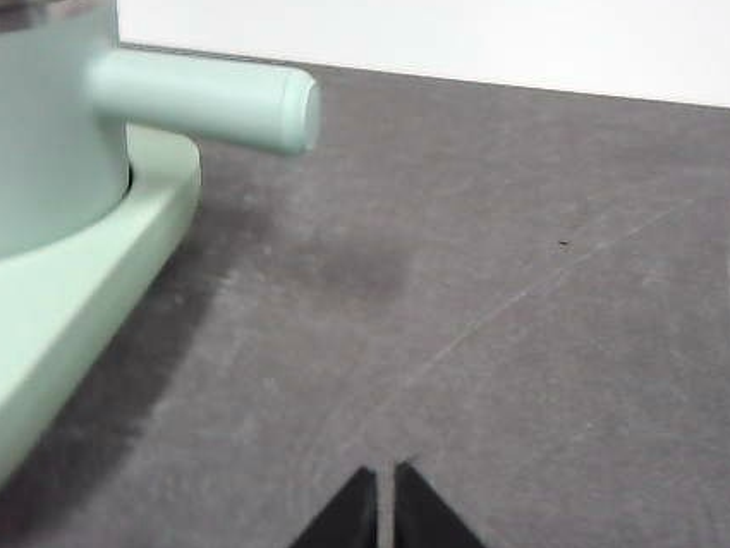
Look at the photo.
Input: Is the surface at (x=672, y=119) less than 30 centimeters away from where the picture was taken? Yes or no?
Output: No
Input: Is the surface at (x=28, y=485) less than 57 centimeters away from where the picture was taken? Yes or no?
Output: Yes
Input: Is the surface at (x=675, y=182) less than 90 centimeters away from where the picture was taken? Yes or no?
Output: Yes
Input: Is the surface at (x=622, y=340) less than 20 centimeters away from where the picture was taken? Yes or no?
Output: No
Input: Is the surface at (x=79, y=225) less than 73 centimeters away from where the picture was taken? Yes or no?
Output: Yes
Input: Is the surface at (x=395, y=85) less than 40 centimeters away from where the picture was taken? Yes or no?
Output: No
